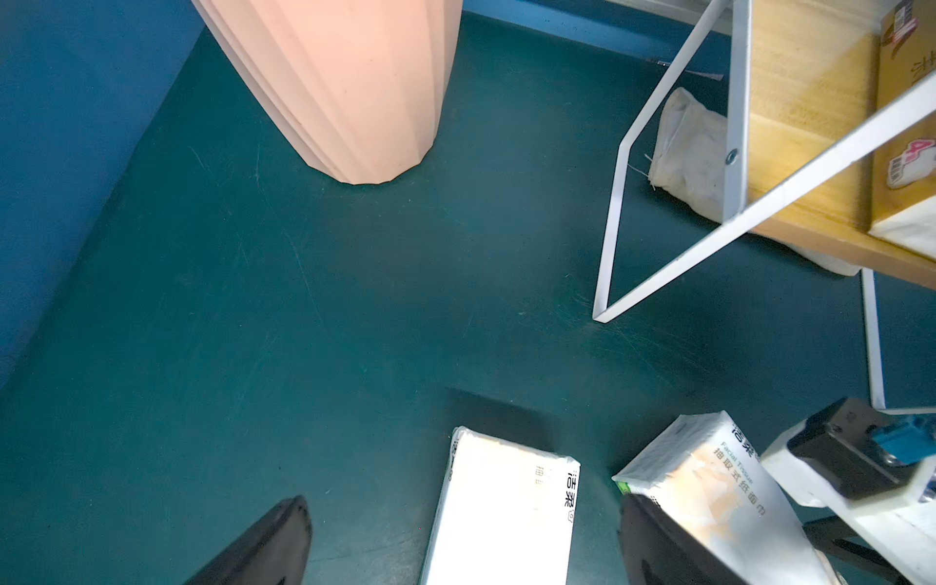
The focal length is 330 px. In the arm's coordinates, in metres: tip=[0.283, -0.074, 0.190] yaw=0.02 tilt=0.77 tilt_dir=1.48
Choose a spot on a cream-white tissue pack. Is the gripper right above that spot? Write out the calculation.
Cream-white tissue pack: at (505, 515)
Spot straight below the gripper: (440, 441)
Gap right in the image ~ 0.040 m
Gap up in the image ~ -0.039 m
Image right, in the arm's axes = (cos(yaw), sin(yaw)) = (cos(0.02), sin(0.02)) = (1.000, 0.020)
Image up, in the arm's axes = (-sin(yaw), cos(yaw)) = (-0.020, 1.000)
Move = gap right * image right + gap up * image up = 0.040 * (1.000, 0.020) + (-0.039) * (-0.020, 1.000) = (0.041, -0.038) m
New position = tip + move = (0.283, -0.074) + (0.041, -0.038) = (0.324, -0.112) m
Length of the move = sqrt(0.041**2 + (-0.038)**2) = 0.056 m
Lined up (within 0.02 m)? 0.056 >= 0.02, so no
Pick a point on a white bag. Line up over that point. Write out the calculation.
White bag: at (687, 167)
Spot straight below the gripper: (440, 441)
Gap right in the image ~ 0.249 m
Gap up in the image ~ 0.246 m
Image right, in the arm's axes = (cos(yaw), sin(yaw)) = (cos(0.02), sin(0.02)) = (1.000, 0.020)
Image up, in the arm's axes = (-sin(yaw), cos(yaw)) = (-0.020, 1.000)
Move = gap right * image right + gap up * image up = 0.249 * (1.000, 0.020) + 0.246 * (-0.020, 1.000) = (0.244, 0.251) m
New position = tip + move = (0.283, -0.074) + (0.244, 0.251) = (0.527, 0.177) m
Length of the move = sqrt(0.244**2 + 0.251**2) = 0.350 m
Already lined up (within 0.02 m)? 0.350 >= 0.02, so no
